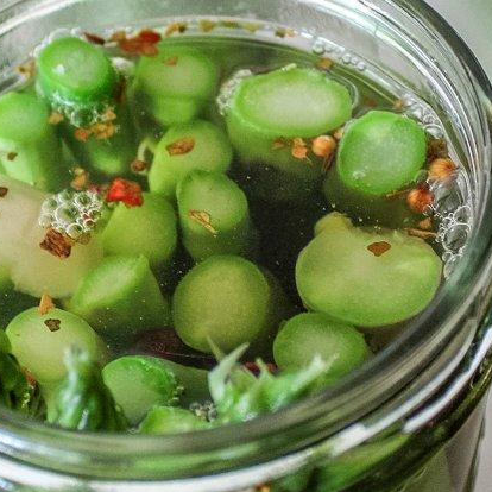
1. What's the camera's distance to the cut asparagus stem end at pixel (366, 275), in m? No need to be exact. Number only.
0.28
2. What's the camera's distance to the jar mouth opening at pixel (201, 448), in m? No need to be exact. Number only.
0.25
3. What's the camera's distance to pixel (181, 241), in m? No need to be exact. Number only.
0.29
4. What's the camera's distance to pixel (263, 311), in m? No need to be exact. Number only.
0.28
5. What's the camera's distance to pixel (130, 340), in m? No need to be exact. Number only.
0.28
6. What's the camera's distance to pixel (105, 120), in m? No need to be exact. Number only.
0.31
